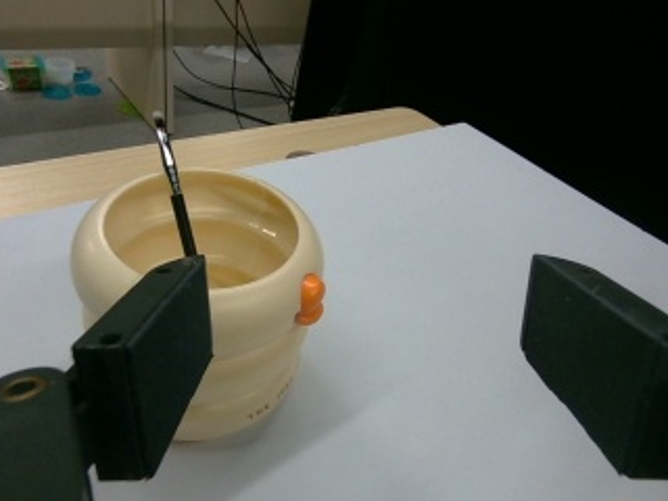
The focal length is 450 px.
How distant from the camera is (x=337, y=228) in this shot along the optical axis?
1.218ft

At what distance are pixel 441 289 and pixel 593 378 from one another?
263mm

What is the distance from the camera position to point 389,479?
223 mm

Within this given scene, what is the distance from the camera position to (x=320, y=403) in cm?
24.6

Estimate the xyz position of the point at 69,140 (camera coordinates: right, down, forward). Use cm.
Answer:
(-89.4, -37.2, 152.2)

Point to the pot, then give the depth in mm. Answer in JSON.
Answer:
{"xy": [251, 322], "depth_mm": 165}

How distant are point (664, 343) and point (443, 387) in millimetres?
220

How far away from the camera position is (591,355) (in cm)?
8.0

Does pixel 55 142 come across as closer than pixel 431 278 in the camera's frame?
No

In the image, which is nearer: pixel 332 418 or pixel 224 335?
pixel 224 335

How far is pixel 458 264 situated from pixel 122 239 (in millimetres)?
257

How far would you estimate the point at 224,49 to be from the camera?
92.63 inches

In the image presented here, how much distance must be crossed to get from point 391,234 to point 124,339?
12.84 inches

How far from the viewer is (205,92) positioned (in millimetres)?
1950

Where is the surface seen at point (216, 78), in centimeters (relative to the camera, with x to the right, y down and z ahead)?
(-54.2, -79.3, 207.7)

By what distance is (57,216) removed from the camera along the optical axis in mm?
315

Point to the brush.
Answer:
(172, 176)

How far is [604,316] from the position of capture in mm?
77
